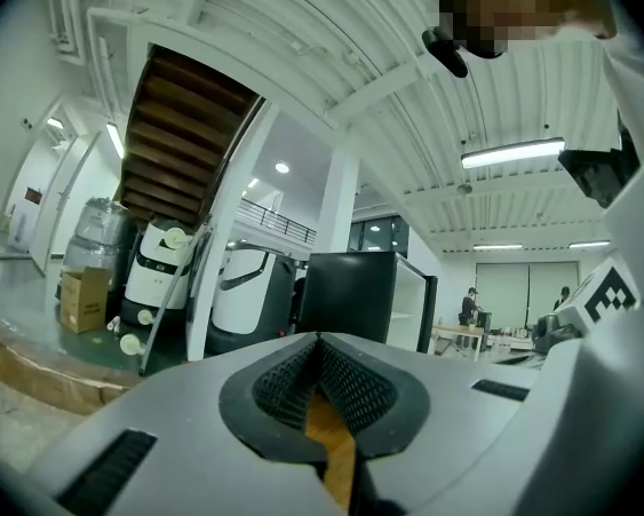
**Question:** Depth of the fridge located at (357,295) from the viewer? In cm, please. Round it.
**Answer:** 70

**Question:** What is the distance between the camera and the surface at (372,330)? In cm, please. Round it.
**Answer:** 62

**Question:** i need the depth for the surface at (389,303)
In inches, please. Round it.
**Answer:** 24

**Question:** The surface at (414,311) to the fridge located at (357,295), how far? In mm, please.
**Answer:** 589

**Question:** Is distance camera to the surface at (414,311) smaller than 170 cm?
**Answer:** Yes.

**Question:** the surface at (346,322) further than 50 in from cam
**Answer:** No.

